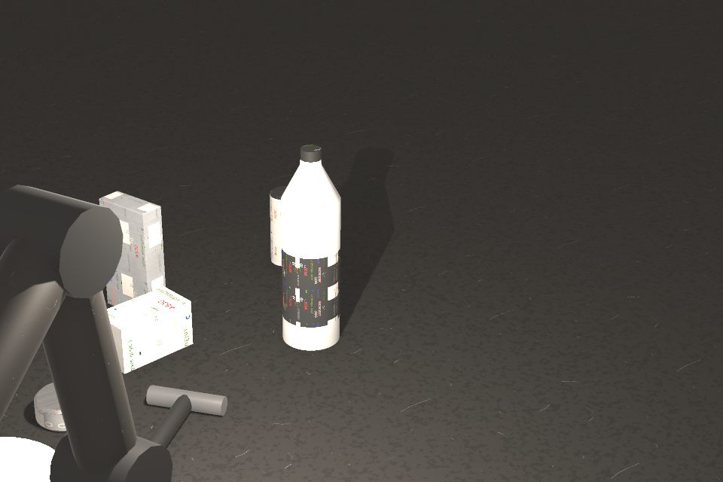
The point at (x=605, y=394) and the hammer located at (x=181, y=409): distance?
A: 0.60m B: 0.38m
Answer: A
What's the z-distance of the hammer located at (x=181, y=409) from the camera?
A: 0.41m B: 0.83m C: 1.67m
Answer: C
Which lies at the greater depth: the bottle located at (x=310, y=255) or the point at (x=100, y=447)?
A: the bottle located at (x=310, y=255) B: the point at (x=100, y=447)
Answer: A
At what distance from the camera does the box located at (x=137, y=248) appear?
A: 3.80m B: 1.89m C: 7.62m D: 0.94m
Answer: B
Which would the camera see as farther away: the point at (x=36, y=396) or the point at (x=422, y=250)?
A: the point at (x=36, y=396) B: the point at (x=422, y=250)
Answer: B
Given 5m, is the point at (x=212, y=215) nearer the camera than that?
A: Yes B: No
Answer: A
Find the distance between the point at (x=28, y=349) and the camera.
A: 1.09m B: 3.82m C: 2.52m D: 1.66m
Answer: A
Using depth, how far is the bottle located at (x=310, y=255) from the box located at (x=137, y=248)?
A: 0.04m B: 0.29m C: 0.07m D: 0.14m
Answer: B
